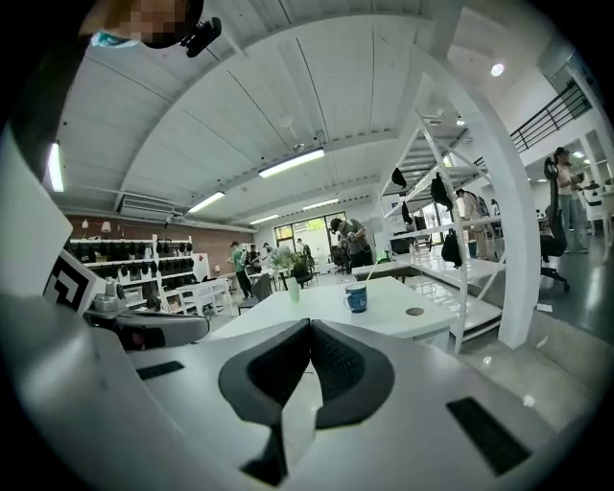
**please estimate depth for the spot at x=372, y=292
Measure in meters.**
0.655 meters

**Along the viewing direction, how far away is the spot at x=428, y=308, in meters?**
0.373 meters

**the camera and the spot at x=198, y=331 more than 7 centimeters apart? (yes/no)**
Yes

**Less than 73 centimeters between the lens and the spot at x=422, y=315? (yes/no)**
Yes

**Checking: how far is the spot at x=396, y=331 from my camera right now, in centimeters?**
32.7 centimeters

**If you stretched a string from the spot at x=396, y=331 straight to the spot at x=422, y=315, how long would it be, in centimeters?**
11.0 centimeters

